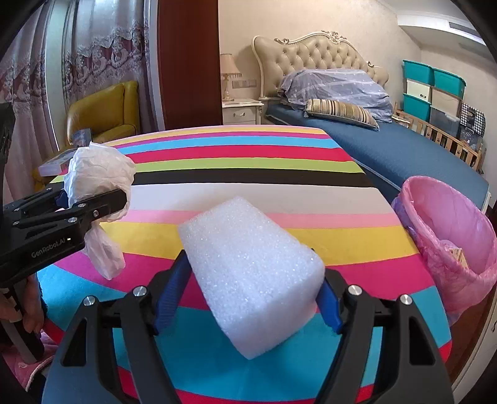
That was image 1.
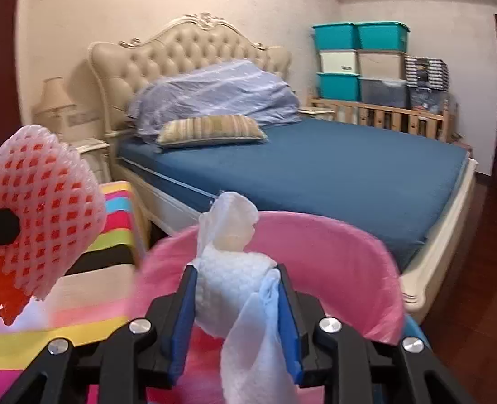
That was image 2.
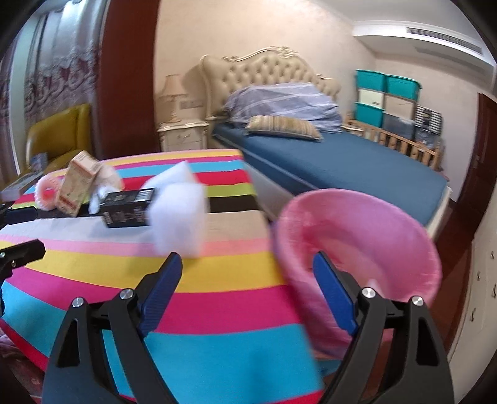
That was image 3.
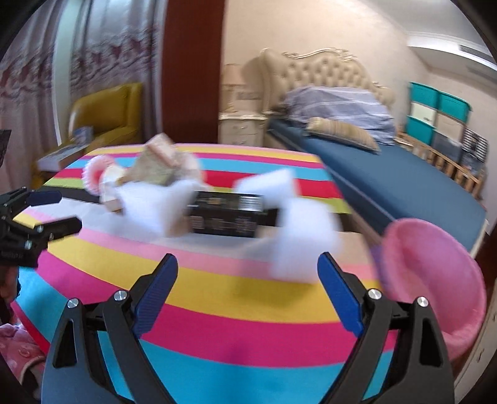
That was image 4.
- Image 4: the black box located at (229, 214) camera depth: 20.9cm
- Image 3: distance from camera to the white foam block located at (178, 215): 16.4cm
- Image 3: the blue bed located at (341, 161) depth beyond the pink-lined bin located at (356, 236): 61.3cm
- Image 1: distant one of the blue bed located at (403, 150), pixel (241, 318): the blue bed located at (403, 150)
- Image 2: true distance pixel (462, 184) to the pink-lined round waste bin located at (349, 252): 131.1cm
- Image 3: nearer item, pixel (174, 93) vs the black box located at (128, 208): the black box located at (128, 208)
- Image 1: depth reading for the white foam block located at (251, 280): 7.9cm
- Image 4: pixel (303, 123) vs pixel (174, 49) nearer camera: pixel (174, 49)
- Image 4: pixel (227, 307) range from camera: 15.1cm
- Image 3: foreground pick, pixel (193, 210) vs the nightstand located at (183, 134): pixel (193, 210)
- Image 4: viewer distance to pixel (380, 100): 190.6cm
